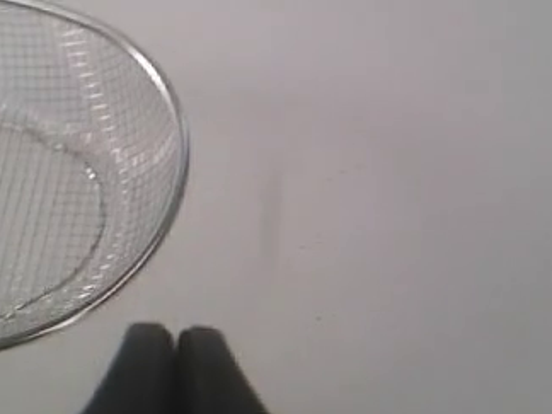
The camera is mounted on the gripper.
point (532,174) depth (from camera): 0.45 m
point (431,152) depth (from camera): 0.46 m
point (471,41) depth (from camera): 0.50 m
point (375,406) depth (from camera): 0.38 m
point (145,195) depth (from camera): 0.41 m
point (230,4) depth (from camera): 0.51 m
